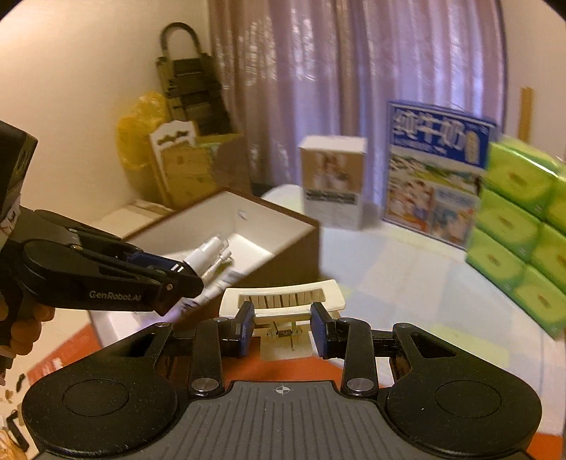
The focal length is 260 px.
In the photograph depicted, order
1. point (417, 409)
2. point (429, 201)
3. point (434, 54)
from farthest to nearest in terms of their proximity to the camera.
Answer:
point (434, 54)
point (429, 201)
point (417, 409)

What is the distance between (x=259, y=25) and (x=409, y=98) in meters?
1.03

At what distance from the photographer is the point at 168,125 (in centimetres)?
133.4

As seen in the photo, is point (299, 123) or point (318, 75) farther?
point (299, 123)

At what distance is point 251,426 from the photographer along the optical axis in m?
0.04

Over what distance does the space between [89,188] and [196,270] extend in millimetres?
1595

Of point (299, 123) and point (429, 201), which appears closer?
point (429, 201)

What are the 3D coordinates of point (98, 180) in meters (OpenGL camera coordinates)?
(-1.149, 0.394, -1.316)

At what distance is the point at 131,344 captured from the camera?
72 mm

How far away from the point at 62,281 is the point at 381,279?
17.78 inches

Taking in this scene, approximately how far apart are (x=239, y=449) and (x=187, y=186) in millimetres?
1379

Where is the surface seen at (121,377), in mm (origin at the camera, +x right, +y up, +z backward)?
(-42, -34, -52)

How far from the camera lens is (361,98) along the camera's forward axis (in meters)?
1.22

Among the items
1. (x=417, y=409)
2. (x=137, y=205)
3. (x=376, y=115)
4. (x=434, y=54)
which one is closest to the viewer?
(x=417, y=409)

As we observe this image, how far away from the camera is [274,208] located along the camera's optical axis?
1.502ft

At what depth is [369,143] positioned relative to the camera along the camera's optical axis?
4.435 ft

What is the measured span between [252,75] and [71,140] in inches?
48.57

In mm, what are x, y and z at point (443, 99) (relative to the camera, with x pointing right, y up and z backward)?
(781, 709, -974)

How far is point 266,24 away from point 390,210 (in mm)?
1491

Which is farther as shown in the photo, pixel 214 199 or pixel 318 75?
pixel 318 75

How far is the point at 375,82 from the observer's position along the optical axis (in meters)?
1.13

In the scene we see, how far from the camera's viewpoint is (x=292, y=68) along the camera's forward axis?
1352 millimetres

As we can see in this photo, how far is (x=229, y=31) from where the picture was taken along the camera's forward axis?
1.39 metres
